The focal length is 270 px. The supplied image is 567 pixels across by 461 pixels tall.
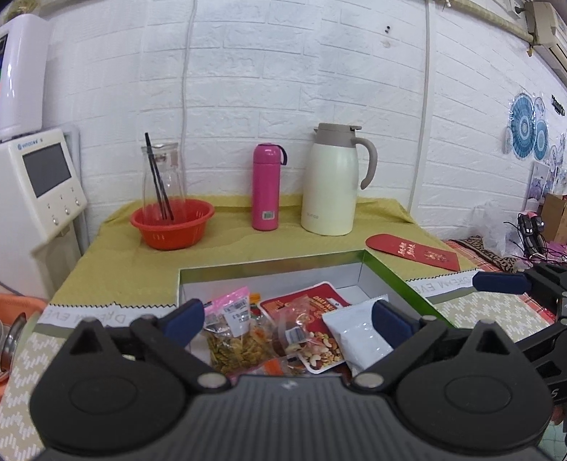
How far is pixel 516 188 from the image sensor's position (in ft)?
2.949

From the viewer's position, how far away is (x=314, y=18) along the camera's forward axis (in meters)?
0.519

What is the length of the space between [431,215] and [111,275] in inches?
36.98

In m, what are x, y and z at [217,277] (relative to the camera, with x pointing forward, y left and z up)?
(0.343, 0.087, -0.062)

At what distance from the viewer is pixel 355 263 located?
1.337ft

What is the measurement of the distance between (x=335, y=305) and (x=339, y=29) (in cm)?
65.9

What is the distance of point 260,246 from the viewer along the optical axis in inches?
21.86

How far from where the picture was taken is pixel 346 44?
56.5 cm

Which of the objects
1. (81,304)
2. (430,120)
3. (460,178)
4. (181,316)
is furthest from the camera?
(460,178)

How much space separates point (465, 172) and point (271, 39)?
78.3 cm

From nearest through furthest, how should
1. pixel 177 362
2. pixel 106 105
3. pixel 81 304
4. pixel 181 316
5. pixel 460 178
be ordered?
1. pixel 177 362
2. pixel 181 316
3. pixel 81 304
4. pixel 106 105
5. pixel 460 178

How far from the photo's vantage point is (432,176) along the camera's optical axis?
2.531 feet

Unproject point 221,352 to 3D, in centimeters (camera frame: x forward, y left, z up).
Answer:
(23.1, 6.0, -11.5)

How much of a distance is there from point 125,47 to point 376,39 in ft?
2.148

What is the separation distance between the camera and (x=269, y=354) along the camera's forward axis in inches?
9.77

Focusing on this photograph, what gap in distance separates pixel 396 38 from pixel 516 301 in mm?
736

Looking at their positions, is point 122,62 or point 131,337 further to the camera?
point 122,62

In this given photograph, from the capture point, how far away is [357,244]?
1.934ft

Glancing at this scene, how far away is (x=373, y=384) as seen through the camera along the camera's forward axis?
56 mm

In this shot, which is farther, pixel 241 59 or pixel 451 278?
pixel 241 59

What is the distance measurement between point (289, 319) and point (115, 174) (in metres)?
0.575

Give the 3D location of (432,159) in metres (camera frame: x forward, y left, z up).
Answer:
(0.745, -0.476, 0.231)

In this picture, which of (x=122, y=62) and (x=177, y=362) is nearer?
(x=177, y=362)
